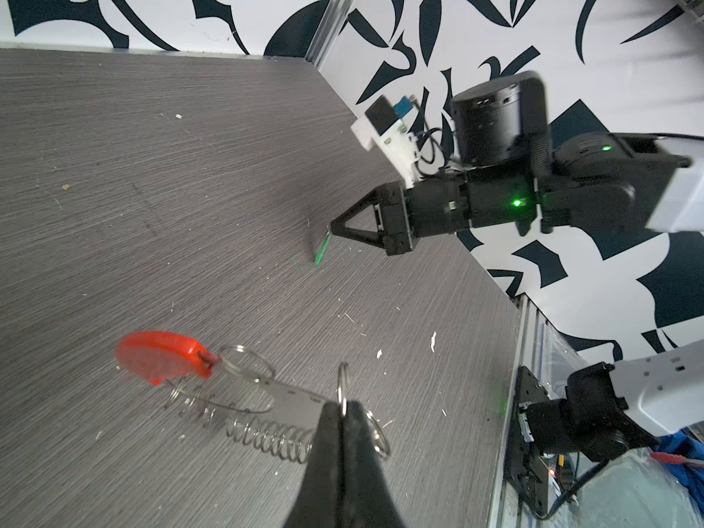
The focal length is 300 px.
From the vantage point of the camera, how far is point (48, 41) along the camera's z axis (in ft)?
1.077

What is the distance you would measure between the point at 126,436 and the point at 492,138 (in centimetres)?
34.7

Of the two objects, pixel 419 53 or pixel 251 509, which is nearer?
pixel 251 509

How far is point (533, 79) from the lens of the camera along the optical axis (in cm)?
22.1

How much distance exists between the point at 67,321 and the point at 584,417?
55.6 cm

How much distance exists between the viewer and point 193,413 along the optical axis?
0.782 ft

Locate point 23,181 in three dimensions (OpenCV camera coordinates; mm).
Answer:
(-286, -67, 239)

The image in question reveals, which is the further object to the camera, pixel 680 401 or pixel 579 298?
pixel 579 298

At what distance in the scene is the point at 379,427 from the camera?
0.329 m

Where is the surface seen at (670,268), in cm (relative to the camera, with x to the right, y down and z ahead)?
(58.0, 0.6, 57.0)

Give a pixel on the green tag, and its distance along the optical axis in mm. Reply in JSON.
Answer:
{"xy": [322, 251], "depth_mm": 408}

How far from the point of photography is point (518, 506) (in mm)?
403

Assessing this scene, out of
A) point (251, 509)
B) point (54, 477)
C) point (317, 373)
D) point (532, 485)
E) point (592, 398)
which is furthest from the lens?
point (532, 485)

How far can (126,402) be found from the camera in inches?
8.51

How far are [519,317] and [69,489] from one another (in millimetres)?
727

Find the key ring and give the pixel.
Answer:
(342,387)

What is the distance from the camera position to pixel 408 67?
623mm

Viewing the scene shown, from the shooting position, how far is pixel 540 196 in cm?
25.5

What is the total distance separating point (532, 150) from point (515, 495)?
16.16 inches
